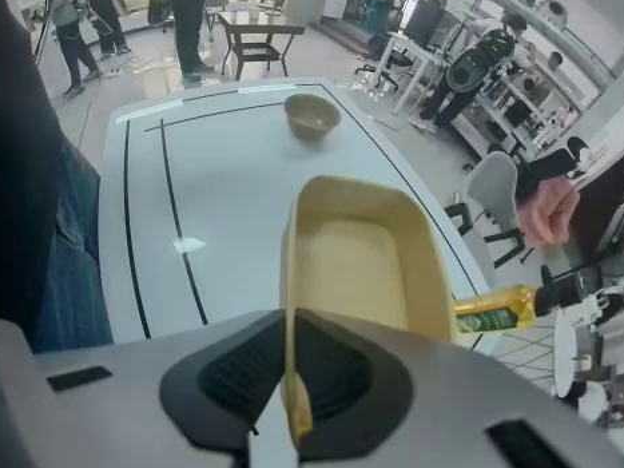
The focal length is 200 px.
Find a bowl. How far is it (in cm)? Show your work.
Location: (310, 115)
Opposite edges: (287, 118), (340, 118)
Apparent size = 340 - 287 = 53 px
Actual size ≈ 10.9 cm
Distance from the camera = focal length × actual size / apparent size = 200 × 10.9 / 53 = 41.1 cm
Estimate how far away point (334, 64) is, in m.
2.545
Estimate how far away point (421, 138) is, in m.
1.952
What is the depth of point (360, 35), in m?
3.251
